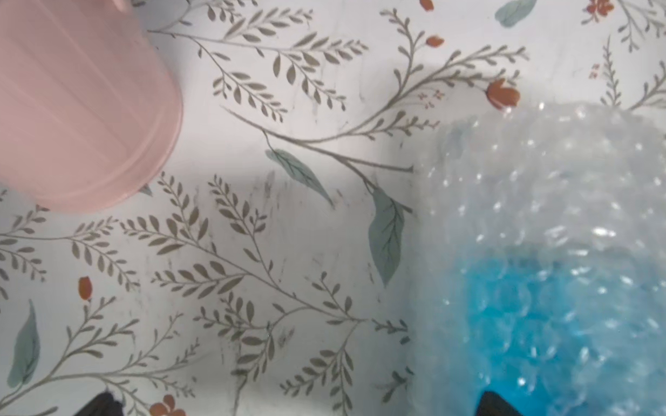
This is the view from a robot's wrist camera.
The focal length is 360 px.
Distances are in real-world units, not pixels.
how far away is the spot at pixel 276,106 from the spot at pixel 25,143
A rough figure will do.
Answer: The distance is about 10 centimetres.
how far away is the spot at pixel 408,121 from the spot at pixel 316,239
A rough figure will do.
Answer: The distance is about 7 centimetres.
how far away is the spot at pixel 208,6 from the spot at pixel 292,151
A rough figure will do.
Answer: The distance is about 10 centimetres.
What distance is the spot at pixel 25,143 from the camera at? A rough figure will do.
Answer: It's about 11 centimetres away.
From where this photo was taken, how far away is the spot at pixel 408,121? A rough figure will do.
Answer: About 18 centimetres from the camera.
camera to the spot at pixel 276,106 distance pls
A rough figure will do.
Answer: 18 centimetres, roughly.
